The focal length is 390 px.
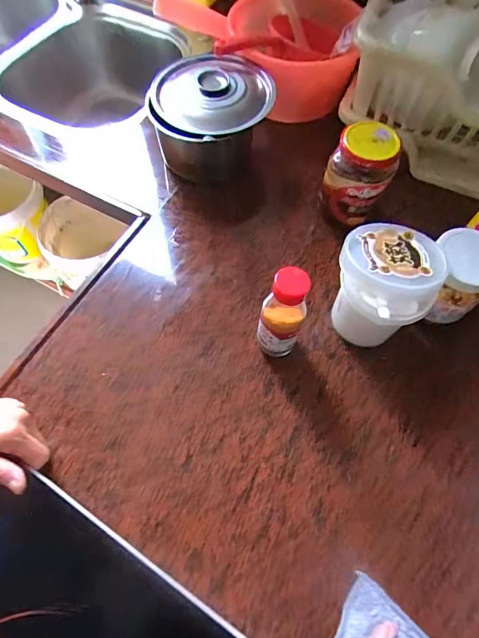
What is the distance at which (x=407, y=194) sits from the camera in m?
0.603

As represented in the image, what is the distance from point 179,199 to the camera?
56.4 cm

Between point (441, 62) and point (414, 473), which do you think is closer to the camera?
point (414, 473)

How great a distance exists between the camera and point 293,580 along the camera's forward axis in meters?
0.360

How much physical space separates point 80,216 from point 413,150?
3.331ft

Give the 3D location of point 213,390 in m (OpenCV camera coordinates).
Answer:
(-0.030, 0.082, 0.442)

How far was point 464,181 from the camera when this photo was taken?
1.841 ft

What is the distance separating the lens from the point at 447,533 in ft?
1.265

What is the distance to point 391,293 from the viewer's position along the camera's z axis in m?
0.360

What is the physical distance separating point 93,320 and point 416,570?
43.6cm

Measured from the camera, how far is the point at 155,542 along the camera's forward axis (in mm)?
372

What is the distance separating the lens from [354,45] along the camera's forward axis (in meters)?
0.487

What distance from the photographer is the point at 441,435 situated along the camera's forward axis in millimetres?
425

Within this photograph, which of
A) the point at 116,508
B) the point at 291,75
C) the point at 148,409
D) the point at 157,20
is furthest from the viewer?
the point at 157,20

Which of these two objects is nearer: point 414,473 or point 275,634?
point 275,634

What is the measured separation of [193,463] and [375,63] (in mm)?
537

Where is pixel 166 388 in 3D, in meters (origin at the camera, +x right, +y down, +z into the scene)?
(-0.084, 0.080, 0.444)

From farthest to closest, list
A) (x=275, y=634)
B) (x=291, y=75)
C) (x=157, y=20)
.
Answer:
(x=157, y=20) → (x=291, y=75) → (x=275, y=634)

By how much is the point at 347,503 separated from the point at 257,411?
128 mm

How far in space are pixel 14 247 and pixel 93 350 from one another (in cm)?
106.2

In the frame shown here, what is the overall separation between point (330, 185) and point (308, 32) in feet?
1.492

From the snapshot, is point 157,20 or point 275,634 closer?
point 275,634

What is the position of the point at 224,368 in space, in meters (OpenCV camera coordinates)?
(-0.018, 0.059, 0.454)
